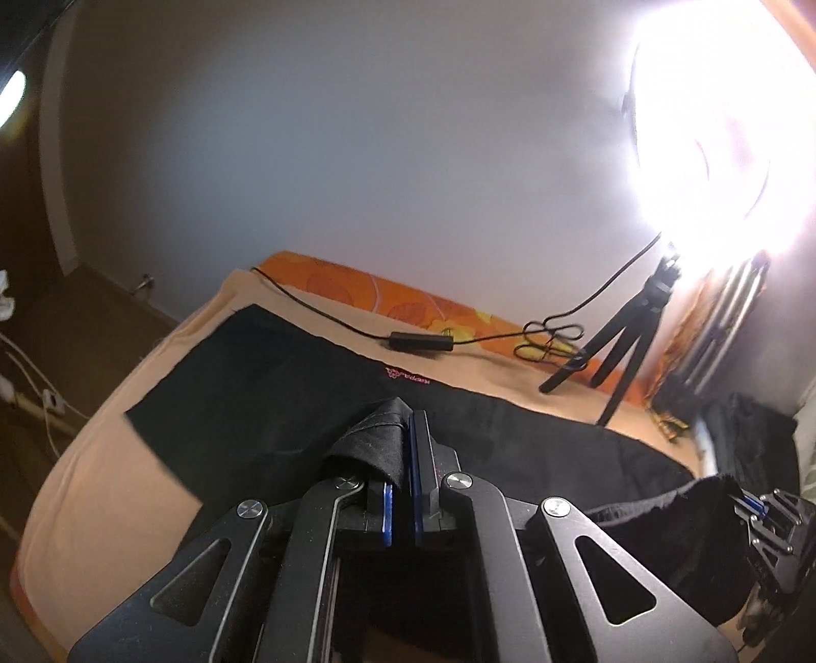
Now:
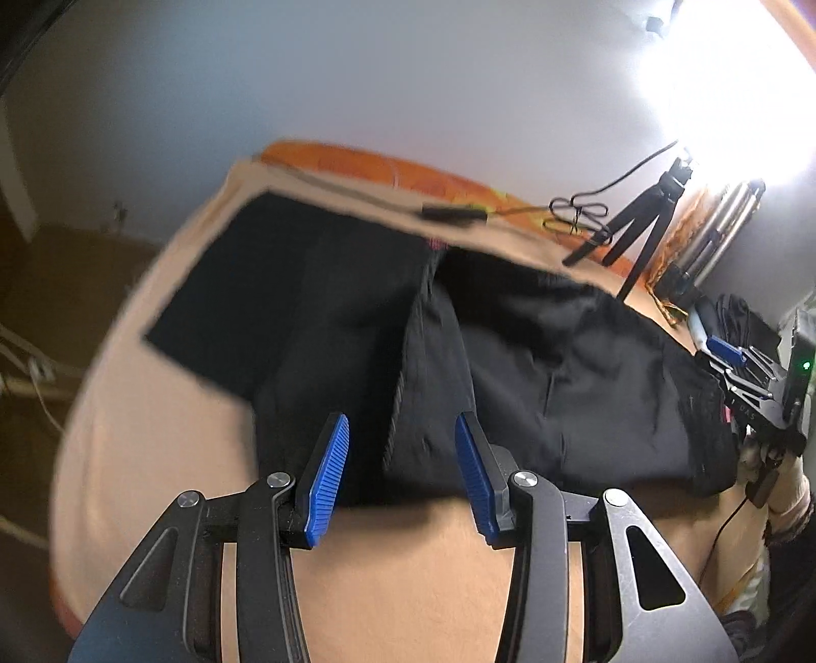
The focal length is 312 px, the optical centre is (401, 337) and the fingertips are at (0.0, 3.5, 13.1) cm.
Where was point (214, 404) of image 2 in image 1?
[174, 496]
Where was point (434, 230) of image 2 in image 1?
[396, 358]
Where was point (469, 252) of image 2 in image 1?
[428, 381]
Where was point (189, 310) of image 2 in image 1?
[166, 404]
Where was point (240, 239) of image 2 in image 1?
[223, 347]
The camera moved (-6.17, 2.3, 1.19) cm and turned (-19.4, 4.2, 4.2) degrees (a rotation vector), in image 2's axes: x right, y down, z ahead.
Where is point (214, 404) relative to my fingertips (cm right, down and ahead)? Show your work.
Match in image 1: (174, 496)
Lens distortion: too large to triangulate
Depth ≈ 17.4 cm
Right of the camera ≈ -12.1 cm
Down from the camera ≈ 4.4 cm
From the fingertips = (right, down, depth) - fingertips = (-12.1, 4.4, 17.4) - (0.0, 3.5, 13.1) = (-12.1, 0.9, 4.3) cm
Between the fingers? no
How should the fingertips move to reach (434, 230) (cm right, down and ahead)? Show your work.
Match in image 1: (396, 358)
Lens distortion: small
Without the rotation = (396, 358) rotated by (19.4, -4.2, -4.2) degrees = (370, 251)
Shift in x = 370 - 434 = -64 px
Pixels from centre = 370 - 401 = -31 px
Depth = (focal length · move right - pixels from centre · move ahead) / shift = (312 · (-6.17) - (-31) · 1.19) / (-64) = (-1925.04 - (-36.89)) / (-64) = -1888.15 / (-64) = 29.5 cm
Right of the camera ≈ 3.3 cm
Down from the camera ≈ -10.7 cm
From the fingertips = (right, down, depth) - fingertips = (3.3, -10.7, 29.5) - (0.0, 3.5, 13.1) = (3.3, -14.2, 16.4) cm
Between the fingers? no
